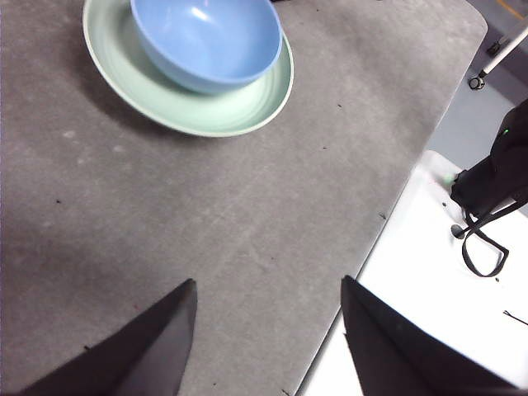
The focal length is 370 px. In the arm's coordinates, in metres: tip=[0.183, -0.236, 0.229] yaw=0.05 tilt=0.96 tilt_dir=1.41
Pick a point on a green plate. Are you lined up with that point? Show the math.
Green plate: pixel (206, 116)
Where the gripper would land if it went straight down: (194, 377)
Gap right in the picture ≈ -0.017 m (as if seen from straight overhead; perspective puts the point's pixel right of the landing spot)
Gap up in the picture ≈ 0.251 m
Picture right, in the arm's axes = (cos(yaw), sin(yaw)) = (cos(0.05), sin(0.05)) = (0.999, 0.050)
Picture up, in the arm's axes = (-sin(yaw), cos(yaw)) = (-0.050, 0.999)
Move = gap right × picture right + gap up × picture up = -0.017 × (0.999, 0.050) + 0.251 × (-0.050, 0.999) = (-0.030, 0.250) m
Target = tip + move = (0.183, -0.236) + (-0.030, 0.250) = (0.153, 0.014) m
Length of the move = √((-0.030)² + 0.250²) = 0.252 m
Lined up (within 0.02 m)? 0.252 ≥ 0.02, so no
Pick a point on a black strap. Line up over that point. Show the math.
Black strap: pixel (497, 244)
Where the gripper would land if it went straight down: (194, 377)
Gap right in the picture ≈ 0.356 m
Gap up in the picture ≈ 0.163 m
Picture right, in the arm's axes = (cos(yaw), sin(yaw)) = (cos(0.05), sin(0.05)) = (0.999, 0.050)
Picture up, in the arm's axes = (-sin(yaw), cos(yaw)) = (-0.050, 0.999)
Move = gap right × picture right + gap up × picture up = 0.356 × (0.999, 0.050) + 0.163 × (-0.050, 0.999) = (0.347, 0.181) m
Target = tip + move = (0.183, -0.236) + (0.347, 0.181) = (0.530, -0.055) m
Length of the move = √(0.347² + 0.181²) = 0.391 m
Lined up before the move (within 0.02 m)? 0.391 ≥ 0.02, so no
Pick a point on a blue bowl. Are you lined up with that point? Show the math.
Blue bowl: pixel (206, 41)
Where the gripper would land if it went straight down: (194, 377)
Gap right in the picture ≈ -0.029 m (as if seen from straight overhead; perspective puts the point's pixel right of the landing spot)
Gap up in the picture ≈ 0.337 m
Picture right, in the arm's axes = (cos(yaw), sin(yaw)) = (cos(0.05), sin(0.05)) = (0.999, 0.050)
Picture up, in the arm's axes = (-sin(yaw), cos(yaw)) = (-0.050, 0.999)
Move = gap right × picture right + gap up × picture up = -0.029 × (0.999, 0.050) + 0.337 × (-0.050, 0.999) = (-0.046, 0.335) m
Target = tip + move = (0.183, -0.236) + (-0.046, 0.335) = (0.137, 0.099) m
Length of the move = √((-0.046)² + 0.335²) = 0.338 m
Lined up (within 0.02 m)? 0.338 ≥ 0.02, so no
